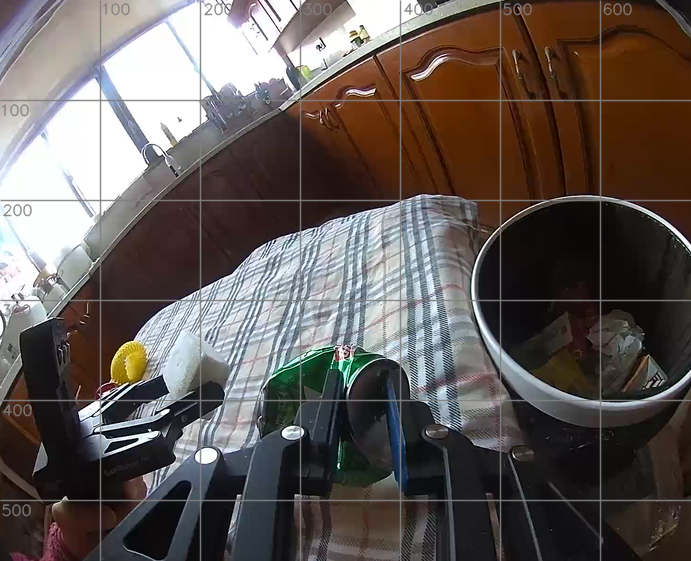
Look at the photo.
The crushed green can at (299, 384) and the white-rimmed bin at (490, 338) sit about 113 mm from each other.
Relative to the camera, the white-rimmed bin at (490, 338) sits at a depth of 153 mm.
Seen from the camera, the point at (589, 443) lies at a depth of 97 mm.
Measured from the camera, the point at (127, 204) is 1524 mm away.
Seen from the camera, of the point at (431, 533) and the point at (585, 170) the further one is the point at (585, 170).
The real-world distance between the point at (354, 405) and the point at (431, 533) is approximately 88 mm.
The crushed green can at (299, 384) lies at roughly 137 mm from the camera.
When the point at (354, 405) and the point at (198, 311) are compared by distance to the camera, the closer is the point at (354, 405).
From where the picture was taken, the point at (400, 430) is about 75 mm away.
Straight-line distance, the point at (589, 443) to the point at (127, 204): 2271 mm.
